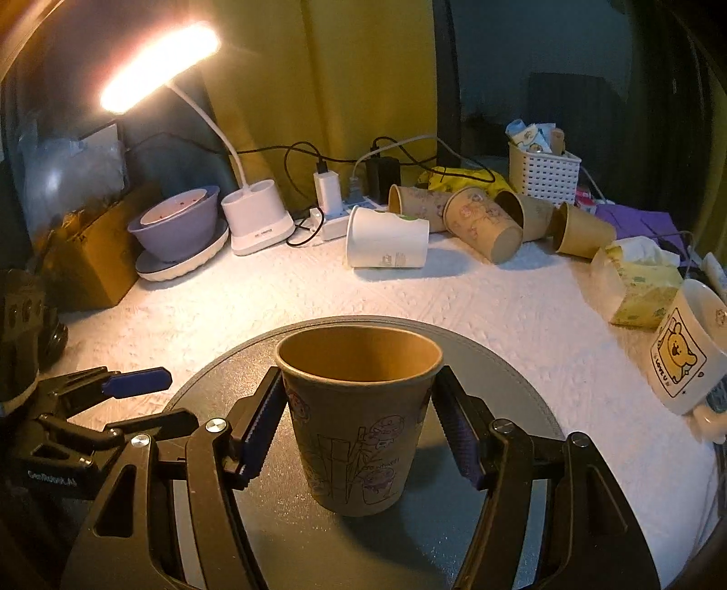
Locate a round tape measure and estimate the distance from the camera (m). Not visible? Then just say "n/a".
n/a
Tell me the distance from the viewpoint to the brown paper cup at <358, 422>. I need it in m. Leave out the unit. Not visible? Then just say "n/a".
0.087
Measure the spot at pixel <439, 527> to the spot at pixel <231, 348>, straight line. I need it in m. Leave out the unit.
0.224
Find the purple bowl. Give the pixel, then the depth in m. Not visible? Then just say "n/a".
<179, 223>, 0.318 m
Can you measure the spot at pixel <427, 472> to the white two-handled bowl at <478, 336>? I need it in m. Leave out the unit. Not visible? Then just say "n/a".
n/a
Find a white cup and give the pixel. Not visible? Then just say "n/a".
<386, 238>
